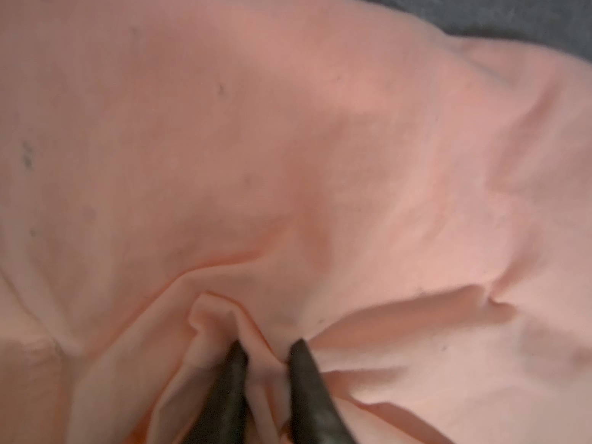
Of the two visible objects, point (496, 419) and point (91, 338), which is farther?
point (496, 419)

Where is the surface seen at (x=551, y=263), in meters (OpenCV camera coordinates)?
(0.095, 0.014, 0.109)

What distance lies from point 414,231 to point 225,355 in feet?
0.257

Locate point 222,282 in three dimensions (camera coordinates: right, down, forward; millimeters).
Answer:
(-26, 20, 90)

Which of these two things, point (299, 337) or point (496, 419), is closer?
point (299, 337)

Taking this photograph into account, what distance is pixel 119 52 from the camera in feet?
0.240

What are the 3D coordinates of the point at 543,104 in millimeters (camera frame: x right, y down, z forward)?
(90, -41, 103)

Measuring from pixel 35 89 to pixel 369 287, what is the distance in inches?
4.99

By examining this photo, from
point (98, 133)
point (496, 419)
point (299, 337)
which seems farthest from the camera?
point (496, 419)

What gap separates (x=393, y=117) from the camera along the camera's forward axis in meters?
0.089

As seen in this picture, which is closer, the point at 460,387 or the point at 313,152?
the point at 313,152

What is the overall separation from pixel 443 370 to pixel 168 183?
0.120 meters

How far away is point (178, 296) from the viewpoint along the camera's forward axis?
0.087 metres

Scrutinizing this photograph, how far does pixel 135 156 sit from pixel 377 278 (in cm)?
9.4

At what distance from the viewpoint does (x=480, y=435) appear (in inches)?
4.62

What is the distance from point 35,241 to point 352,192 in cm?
10.5

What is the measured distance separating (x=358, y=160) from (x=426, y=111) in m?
0.029

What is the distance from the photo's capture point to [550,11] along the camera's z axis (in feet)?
0.376

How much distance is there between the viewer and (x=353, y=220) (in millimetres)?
92

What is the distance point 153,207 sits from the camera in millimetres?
82

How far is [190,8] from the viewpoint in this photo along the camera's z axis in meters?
0.075

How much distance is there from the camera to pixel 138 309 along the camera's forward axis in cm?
8.5

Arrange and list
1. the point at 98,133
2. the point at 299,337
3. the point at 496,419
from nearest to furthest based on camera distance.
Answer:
the point at 98,133 → the point at 299,337 → the point at 496,419
